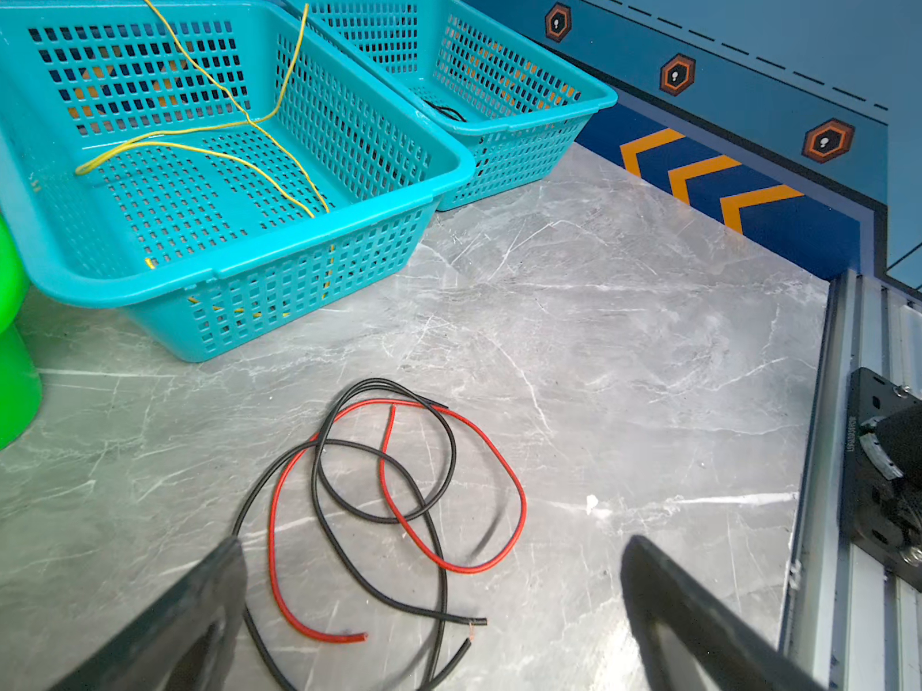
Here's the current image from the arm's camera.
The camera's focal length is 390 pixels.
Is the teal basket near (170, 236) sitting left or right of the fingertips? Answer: left
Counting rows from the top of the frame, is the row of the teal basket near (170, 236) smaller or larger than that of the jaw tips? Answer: smaller
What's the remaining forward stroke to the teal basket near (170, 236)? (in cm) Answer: 26.8
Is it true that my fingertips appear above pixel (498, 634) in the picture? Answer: yes
